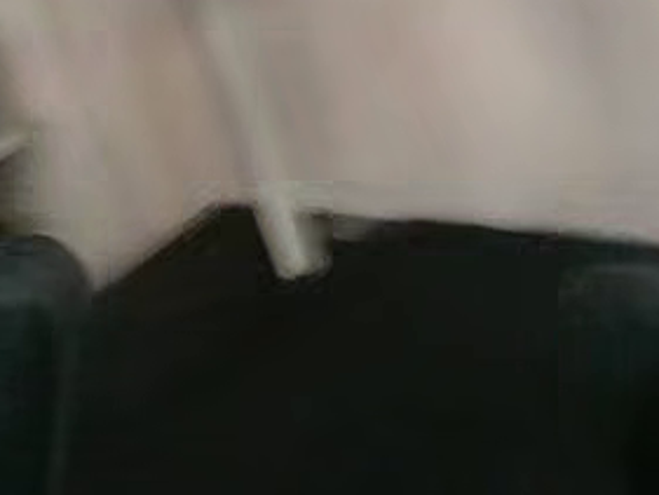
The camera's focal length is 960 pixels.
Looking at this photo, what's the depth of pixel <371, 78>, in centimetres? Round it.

73

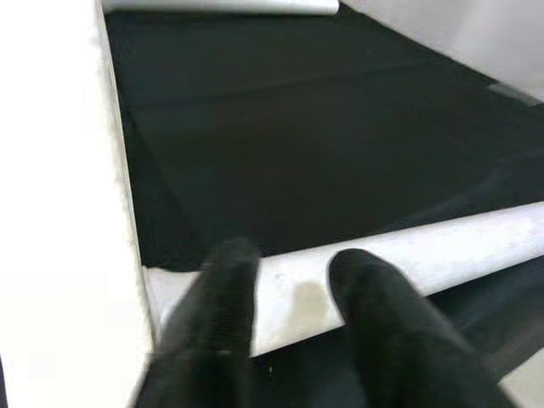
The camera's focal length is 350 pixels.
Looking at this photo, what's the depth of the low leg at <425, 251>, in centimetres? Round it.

18

